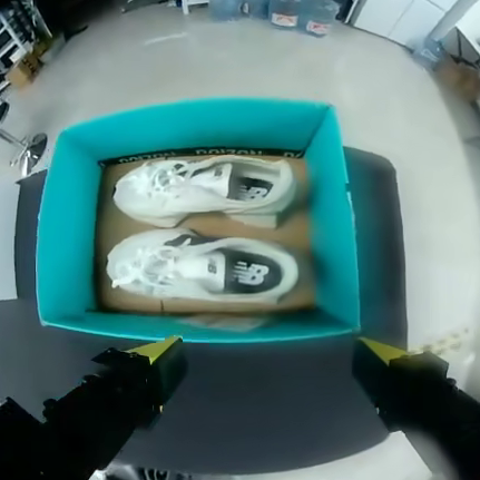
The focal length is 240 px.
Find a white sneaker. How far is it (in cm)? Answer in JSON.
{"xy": [160, 264], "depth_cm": 27.0}
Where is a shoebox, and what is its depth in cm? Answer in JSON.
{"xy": [244, 126], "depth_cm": 29.8}
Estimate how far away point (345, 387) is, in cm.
38.9
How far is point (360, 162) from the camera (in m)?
0.42
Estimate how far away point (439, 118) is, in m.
1.45
